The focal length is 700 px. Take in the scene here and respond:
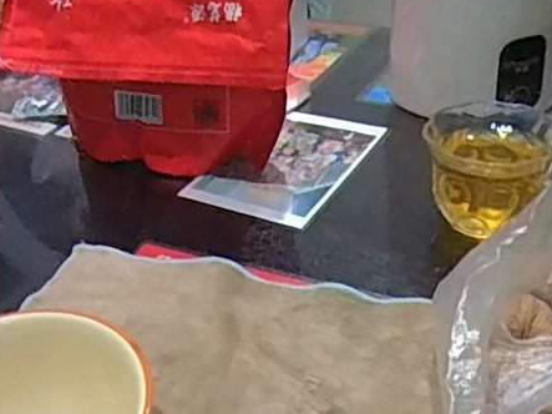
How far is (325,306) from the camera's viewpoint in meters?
0.388

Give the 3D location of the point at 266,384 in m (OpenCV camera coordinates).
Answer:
(-0.005, 0.088, 0.344)

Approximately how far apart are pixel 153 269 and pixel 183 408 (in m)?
0.111

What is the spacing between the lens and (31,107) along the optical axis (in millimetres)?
622

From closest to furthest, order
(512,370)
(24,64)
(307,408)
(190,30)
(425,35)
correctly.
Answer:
(512,370) < (307,408) < (190,30) < (24,64) < (425,35)

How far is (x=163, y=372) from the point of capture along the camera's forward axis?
35.3 centimetres

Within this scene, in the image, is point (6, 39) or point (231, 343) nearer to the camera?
point (231, 343)

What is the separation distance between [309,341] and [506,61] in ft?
0.974

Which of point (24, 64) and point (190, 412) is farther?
point (24, 64)

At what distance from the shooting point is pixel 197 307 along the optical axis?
1.288ft

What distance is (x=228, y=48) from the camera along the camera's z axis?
445 millimetres

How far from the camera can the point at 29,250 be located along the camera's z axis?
1.799ft

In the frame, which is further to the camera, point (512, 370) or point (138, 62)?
point (138, 62)

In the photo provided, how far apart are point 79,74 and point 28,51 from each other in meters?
0.047

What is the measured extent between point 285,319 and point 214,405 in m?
0.067

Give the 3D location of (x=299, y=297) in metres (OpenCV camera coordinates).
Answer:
(0.013, 0.051, 0.395)

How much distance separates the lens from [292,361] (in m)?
0.355

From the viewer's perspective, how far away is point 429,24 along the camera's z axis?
0.569m

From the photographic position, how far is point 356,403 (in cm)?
33.0

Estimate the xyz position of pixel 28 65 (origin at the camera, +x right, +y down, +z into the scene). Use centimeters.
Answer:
(-18.1, -10.3, 50.2)

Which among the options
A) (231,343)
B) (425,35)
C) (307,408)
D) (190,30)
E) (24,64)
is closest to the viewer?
(307,408)

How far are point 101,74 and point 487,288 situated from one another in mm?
312

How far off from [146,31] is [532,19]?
28.9 centimetres
